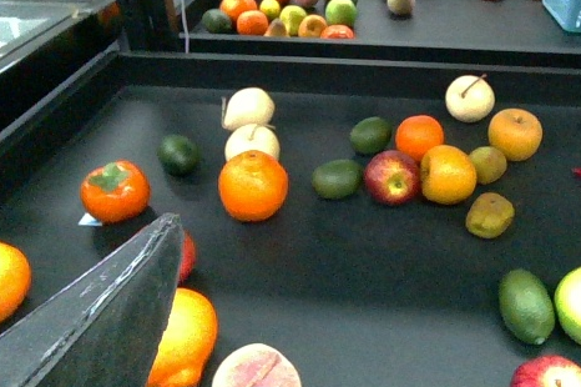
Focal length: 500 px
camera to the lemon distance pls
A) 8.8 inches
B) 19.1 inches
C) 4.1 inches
B

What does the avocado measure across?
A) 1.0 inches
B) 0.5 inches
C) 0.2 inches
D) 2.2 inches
D

